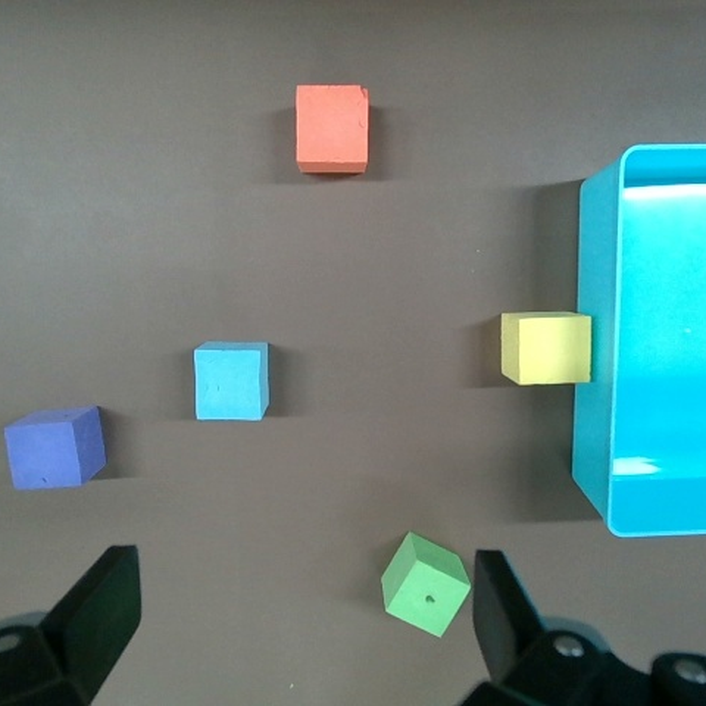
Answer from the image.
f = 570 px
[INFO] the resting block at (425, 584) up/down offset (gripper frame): 0.196 m down.
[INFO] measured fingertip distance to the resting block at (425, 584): 0.406 m.
